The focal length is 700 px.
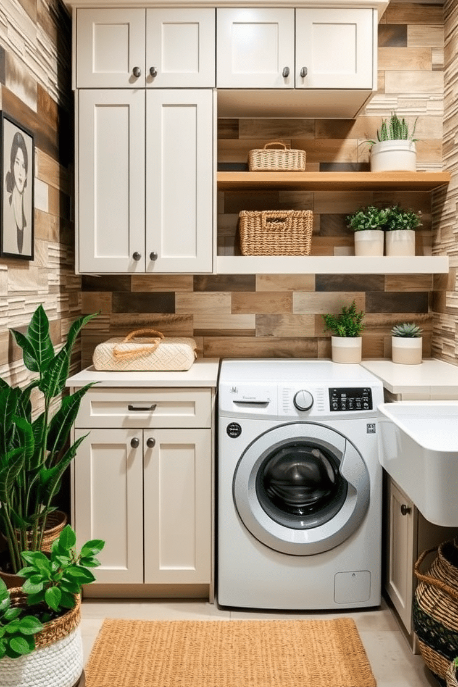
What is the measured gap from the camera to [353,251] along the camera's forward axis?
338 cm

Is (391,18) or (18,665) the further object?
(391,18)

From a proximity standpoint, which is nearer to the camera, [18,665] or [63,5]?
[18,665]

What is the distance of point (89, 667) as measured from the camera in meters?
2.32

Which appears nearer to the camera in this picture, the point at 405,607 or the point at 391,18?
the point at 405,607

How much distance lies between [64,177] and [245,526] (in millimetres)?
1738

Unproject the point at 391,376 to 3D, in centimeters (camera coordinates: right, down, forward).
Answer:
(65, 13, 278)

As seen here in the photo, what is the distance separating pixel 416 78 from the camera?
3.35 m

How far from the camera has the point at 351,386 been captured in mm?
2689

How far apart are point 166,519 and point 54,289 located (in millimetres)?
1078

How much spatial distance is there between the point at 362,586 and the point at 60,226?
6.49 ft

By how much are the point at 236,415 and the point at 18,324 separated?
0.87 meters

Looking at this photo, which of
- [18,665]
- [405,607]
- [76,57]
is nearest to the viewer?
[18,665]

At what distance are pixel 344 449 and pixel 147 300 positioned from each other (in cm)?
128

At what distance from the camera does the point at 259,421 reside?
2.66 meters

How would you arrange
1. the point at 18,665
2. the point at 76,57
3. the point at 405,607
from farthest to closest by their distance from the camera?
the point at 76,57
the point at 405,607
the point at 18,665

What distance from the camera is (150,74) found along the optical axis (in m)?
2.96

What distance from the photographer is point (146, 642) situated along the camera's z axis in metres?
2.48

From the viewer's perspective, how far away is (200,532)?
276 centimetres

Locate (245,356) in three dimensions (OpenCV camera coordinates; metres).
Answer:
(0.08, 0.06, 3.42)

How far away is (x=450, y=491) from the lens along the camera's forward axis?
1840 mm

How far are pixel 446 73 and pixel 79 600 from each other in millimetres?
2792

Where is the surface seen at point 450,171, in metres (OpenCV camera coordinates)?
(1.02, -0.79, 3.21)
